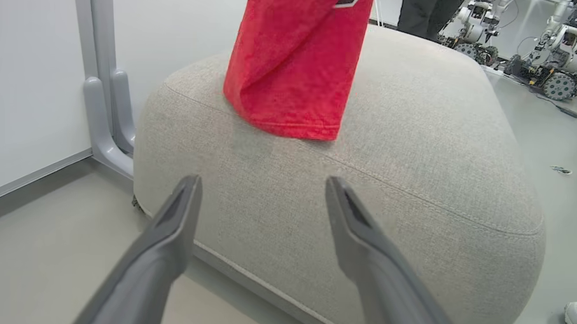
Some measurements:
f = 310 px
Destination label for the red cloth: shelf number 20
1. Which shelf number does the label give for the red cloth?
Shelf number 20
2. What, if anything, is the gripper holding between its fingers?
The gripper is not holding anything between its fingers.
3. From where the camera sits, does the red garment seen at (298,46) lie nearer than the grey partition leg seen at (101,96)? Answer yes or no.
Yes
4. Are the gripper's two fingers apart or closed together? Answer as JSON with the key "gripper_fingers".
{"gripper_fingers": "apart"}
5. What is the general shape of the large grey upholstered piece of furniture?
Rounded, with soft curved edges
